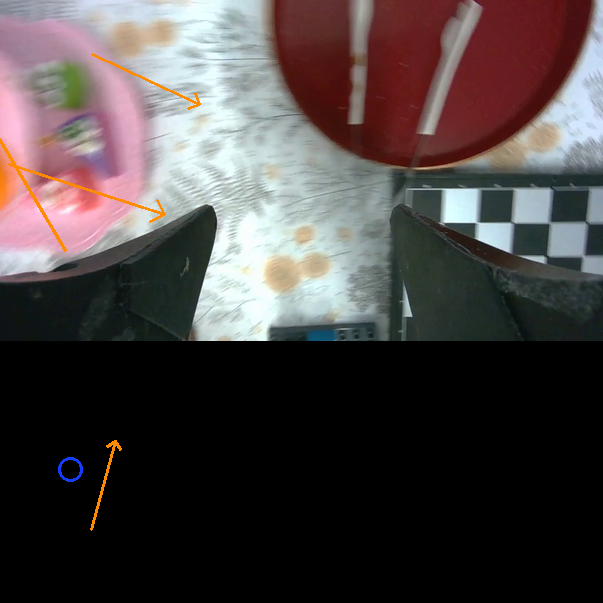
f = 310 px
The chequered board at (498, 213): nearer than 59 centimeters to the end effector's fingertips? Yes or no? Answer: Yes
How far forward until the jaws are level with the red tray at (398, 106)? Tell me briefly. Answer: 17.9 centimeters from the fingertips.
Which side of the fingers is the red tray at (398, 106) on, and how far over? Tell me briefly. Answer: Best guess: 9.9 centimeters to the right.
